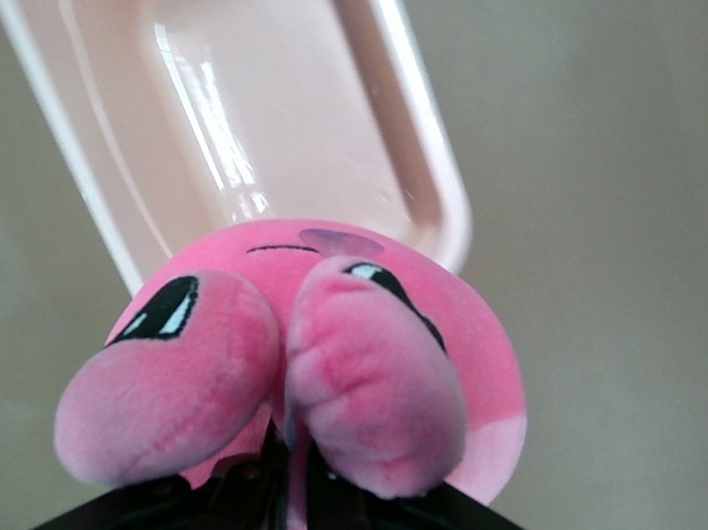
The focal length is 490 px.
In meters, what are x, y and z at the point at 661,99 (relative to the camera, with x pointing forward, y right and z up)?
(0.400, 0.249, 0.134)

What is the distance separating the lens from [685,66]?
392 millimetres

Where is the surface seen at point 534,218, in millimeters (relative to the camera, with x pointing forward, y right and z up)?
(434, 158, 41)

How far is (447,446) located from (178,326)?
0.221 feet

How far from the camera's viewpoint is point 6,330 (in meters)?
0.530

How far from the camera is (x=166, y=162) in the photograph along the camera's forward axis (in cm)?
43.0

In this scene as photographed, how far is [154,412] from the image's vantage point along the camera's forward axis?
0.099m

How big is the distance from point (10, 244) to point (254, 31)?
34.1cm

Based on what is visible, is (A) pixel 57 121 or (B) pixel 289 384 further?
(A) pixel 57 121

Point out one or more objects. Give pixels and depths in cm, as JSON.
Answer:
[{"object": "toy", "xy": [314, 335], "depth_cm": 11.9}, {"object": "box", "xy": [237, 105], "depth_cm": 43.7}]

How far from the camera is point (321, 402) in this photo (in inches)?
4.25

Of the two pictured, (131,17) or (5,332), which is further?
(5,332)

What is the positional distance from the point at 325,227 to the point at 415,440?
11.1 cm

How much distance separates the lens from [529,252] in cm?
44.2

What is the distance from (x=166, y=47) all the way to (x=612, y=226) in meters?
0.424

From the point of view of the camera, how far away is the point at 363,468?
0.103 metres

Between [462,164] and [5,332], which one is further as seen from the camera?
[5,332]

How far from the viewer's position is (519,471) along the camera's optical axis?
1.626 ft
